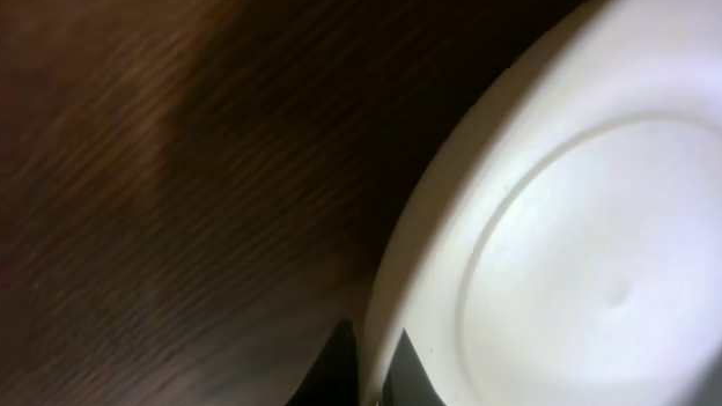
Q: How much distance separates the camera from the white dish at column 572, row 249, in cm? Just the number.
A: 10.6
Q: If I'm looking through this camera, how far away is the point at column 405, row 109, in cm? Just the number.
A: 9.3
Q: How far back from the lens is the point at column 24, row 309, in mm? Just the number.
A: 87
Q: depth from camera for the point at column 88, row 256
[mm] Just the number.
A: 87
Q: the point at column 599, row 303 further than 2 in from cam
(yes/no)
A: yes
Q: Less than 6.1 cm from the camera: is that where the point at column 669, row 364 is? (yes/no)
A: no
